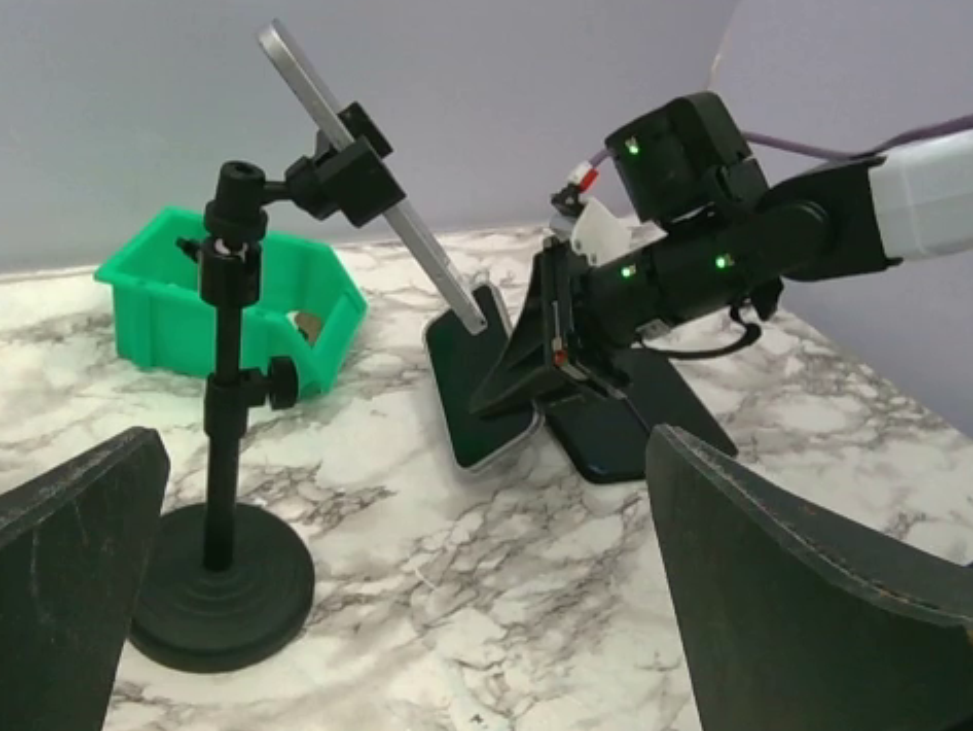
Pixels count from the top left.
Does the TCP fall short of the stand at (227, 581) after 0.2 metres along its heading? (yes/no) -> no
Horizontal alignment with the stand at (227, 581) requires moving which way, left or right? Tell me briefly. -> The stand at (227, 581)? left.
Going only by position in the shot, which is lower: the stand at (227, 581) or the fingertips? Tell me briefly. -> The stand at (227, 581) is lower in the shot.
